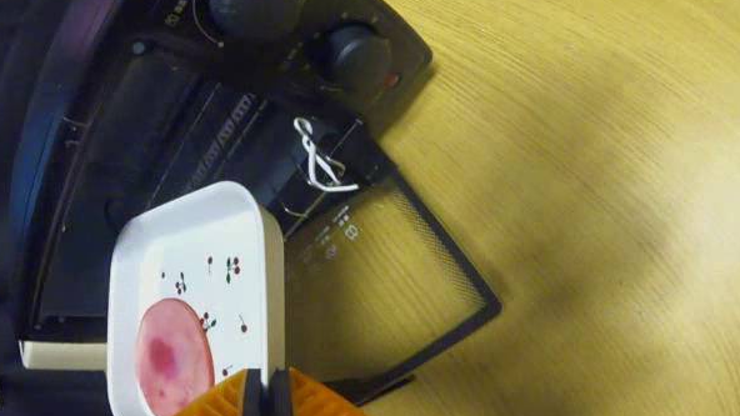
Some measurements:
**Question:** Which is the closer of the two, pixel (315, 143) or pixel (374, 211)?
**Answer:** Pixel (315, 143)

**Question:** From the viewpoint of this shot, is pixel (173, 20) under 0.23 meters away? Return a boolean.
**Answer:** True

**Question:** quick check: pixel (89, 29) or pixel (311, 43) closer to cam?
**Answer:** Pixel (89, 29)

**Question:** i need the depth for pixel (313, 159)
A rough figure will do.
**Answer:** 0.23 meters

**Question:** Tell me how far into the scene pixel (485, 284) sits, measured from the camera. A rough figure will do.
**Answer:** 0.22 meters

